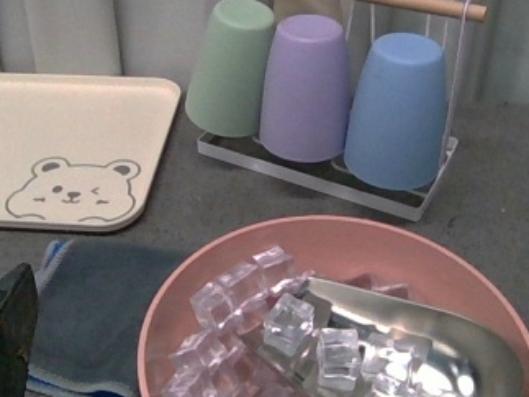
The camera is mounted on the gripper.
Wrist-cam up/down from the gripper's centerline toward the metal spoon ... down
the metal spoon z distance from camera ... 31.6 cm
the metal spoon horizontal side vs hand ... right
